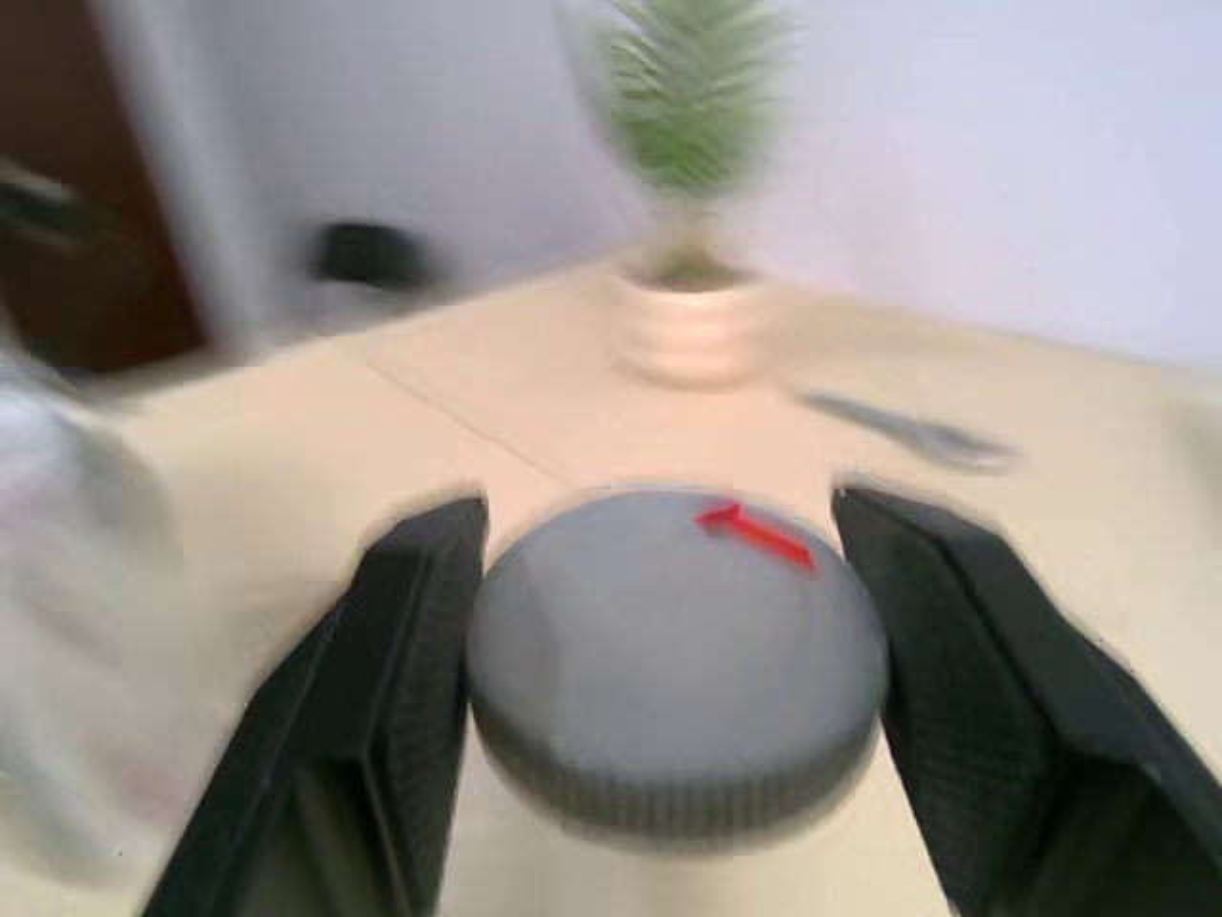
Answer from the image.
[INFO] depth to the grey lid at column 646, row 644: 7.8 centimetres
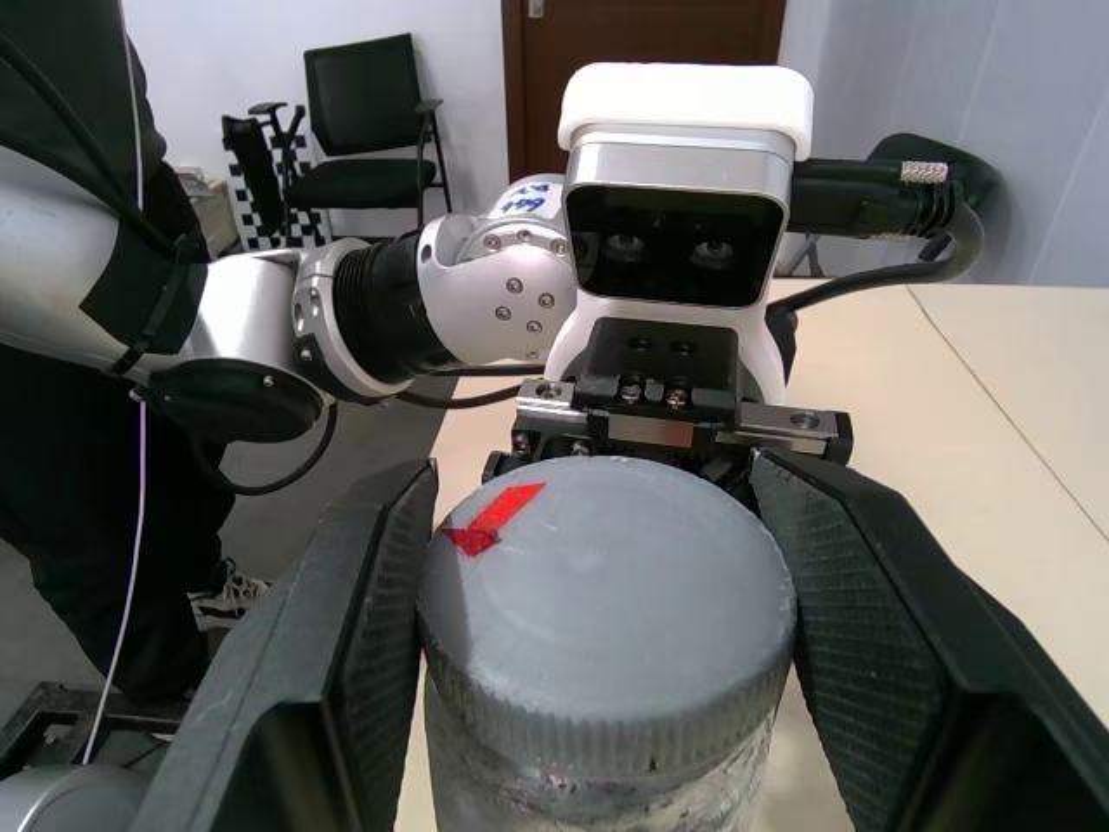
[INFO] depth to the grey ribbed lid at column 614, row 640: 7.5 centimetres
